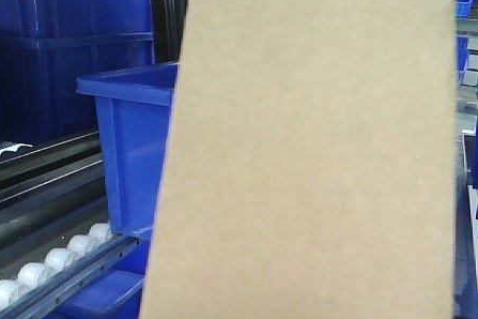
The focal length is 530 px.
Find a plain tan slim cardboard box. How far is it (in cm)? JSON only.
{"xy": [303, 216], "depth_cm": 8.7}
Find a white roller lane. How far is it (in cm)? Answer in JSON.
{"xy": [14, 286], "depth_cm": 48.4}
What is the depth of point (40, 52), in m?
0.81
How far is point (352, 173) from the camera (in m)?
0.09
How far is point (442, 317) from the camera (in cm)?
8.4
